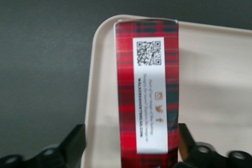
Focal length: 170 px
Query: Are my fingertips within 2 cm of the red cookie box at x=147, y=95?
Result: No.
